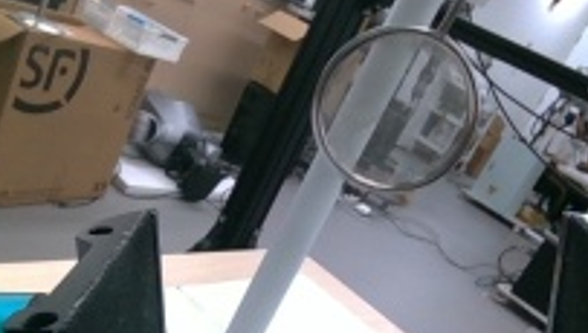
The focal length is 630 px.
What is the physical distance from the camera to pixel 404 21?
0.919 feet

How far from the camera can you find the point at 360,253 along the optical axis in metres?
2.94

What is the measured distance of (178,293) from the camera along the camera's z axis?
1.793ft

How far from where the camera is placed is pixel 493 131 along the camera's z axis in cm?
527.4

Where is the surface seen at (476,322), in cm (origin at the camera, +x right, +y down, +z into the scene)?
(83.0, 71.2, 279.9)

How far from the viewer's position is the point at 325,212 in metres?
0.30

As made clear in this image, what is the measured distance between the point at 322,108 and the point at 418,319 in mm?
2399

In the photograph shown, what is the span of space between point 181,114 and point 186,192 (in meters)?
0.34

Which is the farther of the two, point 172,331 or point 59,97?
point 59,97

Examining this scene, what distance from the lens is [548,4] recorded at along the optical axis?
506.1 cm

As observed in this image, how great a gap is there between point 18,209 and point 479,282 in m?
2.42

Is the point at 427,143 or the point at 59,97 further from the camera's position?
the point at 59,97

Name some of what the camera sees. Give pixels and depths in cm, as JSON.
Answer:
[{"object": "pole", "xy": [363, 114], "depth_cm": 26.6}]

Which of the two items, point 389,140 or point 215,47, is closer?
point 389,140

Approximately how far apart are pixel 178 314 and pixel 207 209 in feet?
6.75

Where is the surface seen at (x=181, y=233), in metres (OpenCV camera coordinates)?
(-0.403, 0.240, 2.238)

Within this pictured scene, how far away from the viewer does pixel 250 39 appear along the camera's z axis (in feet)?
11.50

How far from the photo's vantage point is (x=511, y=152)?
5.11m
